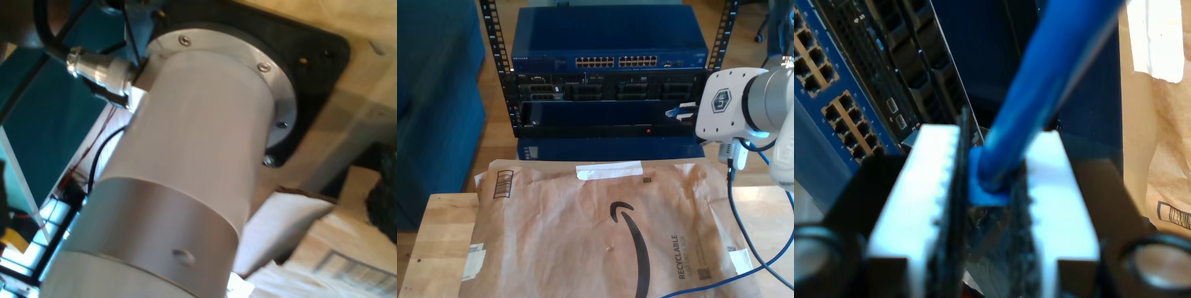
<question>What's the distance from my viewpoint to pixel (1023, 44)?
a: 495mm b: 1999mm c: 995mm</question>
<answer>a</answer>
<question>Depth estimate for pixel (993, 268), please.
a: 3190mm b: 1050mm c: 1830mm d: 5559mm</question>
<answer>b</answer>
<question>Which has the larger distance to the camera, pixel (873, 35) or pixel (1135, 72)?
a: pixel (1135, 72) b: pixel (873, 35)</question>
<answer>a</answer>
